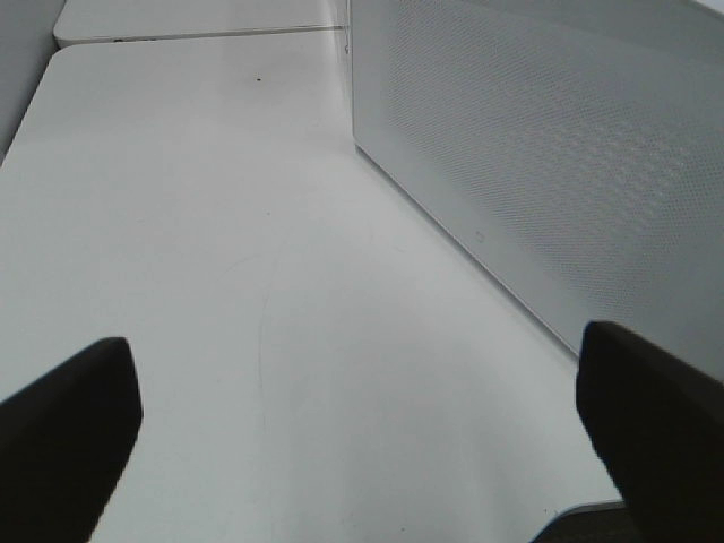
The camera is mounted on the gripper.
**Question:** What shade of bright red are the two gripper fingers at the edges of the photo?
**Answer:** The gripper fingers aren't red; they are black.

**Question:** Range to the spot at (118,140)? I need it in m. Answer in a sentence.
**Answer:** From the look of it, the spot at (118,140) is 0.573 m from the camera.

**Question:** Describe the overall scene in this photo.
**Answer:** A mostly bare, pale, smooth surface with a few faint marks and specks fills much of the view. A grey panel covered in tiny dots or holes stands along the right side, and dark gripper fingers reach in from the lower left and right.

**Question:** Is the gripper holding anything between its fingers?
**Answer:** No, nothing.

